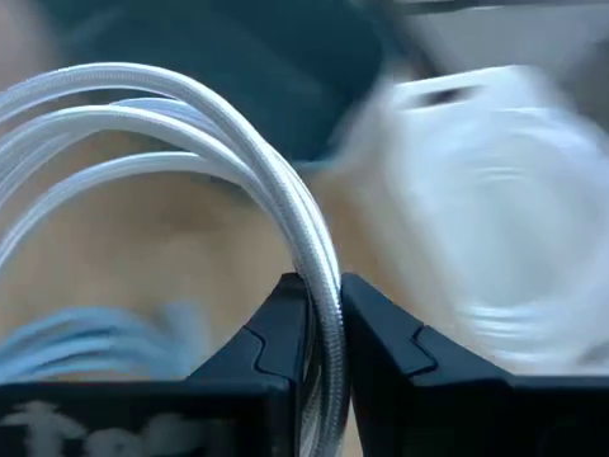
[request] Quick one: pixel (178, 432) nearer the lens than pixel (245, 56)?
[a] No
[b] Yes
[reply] b
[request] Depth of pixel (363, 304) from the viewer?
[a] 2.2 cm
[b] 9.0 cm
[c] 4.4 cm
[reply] b
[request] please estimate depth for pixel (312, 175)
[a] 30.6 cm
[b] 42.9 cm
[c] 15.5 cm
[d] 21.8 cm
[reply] a
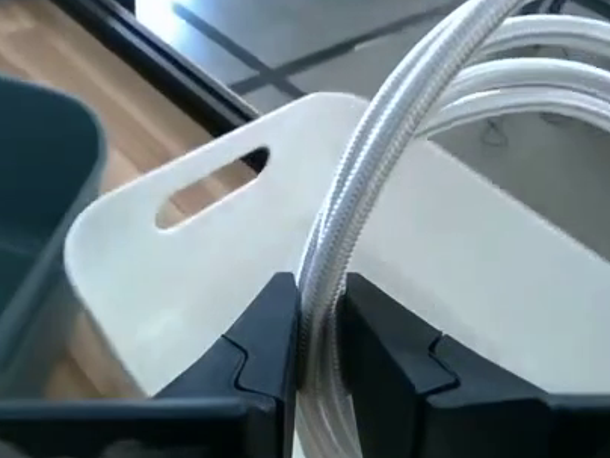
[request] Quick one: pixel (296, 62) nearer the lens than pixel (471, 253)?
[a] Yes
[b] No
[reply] b
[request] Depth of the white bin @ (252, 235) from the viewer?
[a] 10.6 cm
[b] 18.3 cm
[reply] b
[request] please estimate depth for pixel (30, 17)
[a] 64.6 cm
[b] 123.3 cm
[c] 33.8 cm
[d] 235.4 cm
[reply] c
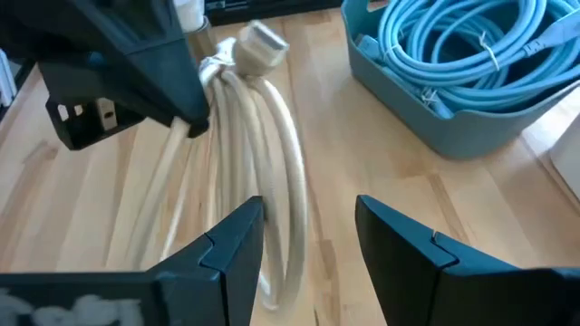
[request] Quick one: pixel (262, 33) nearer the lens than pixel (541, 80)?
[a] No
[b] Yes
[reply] b
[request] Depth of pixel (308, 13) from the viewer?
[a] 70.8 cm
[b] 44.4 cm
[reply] b
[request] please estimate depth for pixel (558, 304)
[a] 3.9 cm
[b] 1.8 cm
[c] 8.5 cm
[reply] a
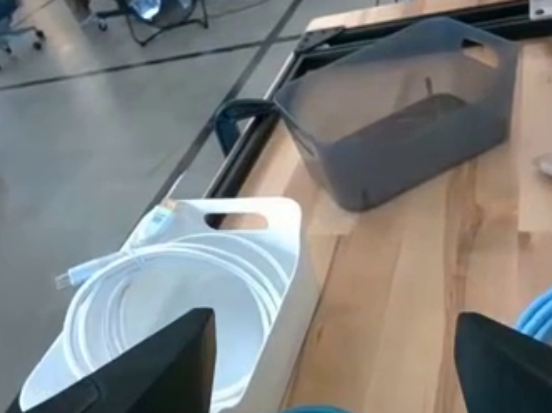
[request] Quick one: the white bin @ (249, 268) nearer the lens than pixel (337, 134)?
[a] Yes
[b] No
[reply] a
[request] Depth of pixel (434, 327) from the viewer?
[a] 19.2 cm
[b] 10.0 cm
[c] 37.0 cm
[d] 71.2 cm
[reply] c
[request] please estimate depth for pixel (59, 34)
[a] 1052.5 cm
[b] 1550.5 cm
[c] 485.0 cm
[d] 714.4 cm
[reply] c
